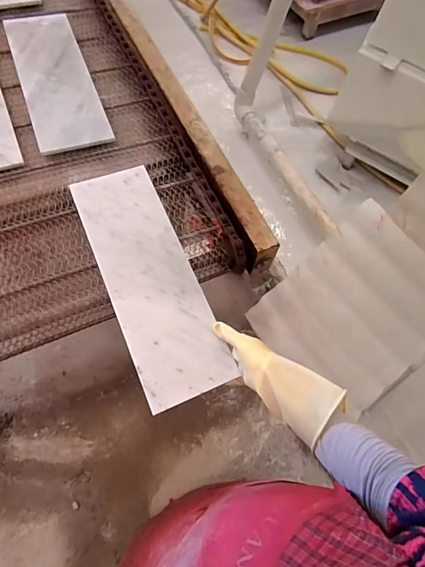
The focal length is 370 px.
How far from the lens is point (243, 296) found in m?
1.595

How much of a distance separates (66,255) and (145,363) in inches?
10.41

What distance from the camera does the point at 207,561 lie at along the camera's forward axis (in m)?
0.359

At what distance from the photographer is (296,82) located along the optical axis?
232.7 cm

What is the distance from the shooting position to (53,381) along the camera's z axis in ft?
4.323

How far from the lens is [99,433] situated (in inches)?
48.39

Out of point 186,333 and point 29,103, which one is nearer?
point 186,333

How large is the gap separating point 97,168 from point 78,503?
101.1 centimetres

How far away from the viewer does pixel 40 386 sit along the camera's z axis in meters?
1.306

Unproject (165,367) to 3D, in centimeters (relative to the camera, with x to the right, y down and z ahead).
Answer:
(-7.7, 13.8, 60.5)

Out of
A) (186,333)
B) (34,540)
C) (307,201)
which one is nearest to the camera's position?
(186,333)

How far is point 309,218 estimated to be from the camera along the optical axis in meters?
1.705

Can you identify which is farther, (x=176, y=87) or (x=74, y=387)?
(x=74, y=387)

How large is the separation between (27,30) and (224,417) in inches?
51.16

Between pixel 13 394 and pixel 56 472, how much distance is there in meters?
0.313

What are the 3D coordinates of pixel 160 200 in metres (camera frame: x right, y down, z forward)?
(-0.106, -0.168, 0.745)

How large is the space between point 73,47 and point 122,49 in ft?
0.405

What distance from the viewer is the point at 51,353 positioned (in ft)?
4.458

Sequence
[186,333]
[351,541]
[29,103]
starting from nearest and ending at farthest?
[351,541], [186,333], [29,103]

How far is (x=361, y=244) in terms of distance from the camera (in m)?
1.428

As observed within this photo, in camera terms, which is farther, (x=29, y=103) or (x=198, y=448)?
(x=198, y=448)

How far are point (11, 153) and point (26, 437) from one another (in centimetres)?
90.7

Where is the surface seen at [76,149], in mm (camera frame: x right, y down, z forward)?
(-298, -293, 802)
